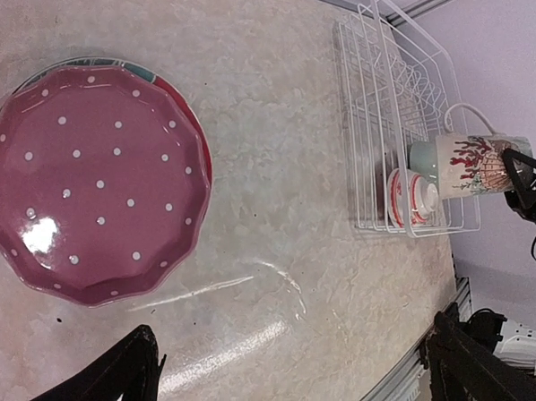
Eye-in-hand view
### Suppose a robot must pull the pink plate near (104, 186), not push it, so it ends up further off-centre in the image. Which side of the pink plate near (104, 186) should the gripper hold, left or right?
left

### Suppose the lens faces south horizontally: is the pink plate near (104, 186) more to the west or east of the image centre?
east

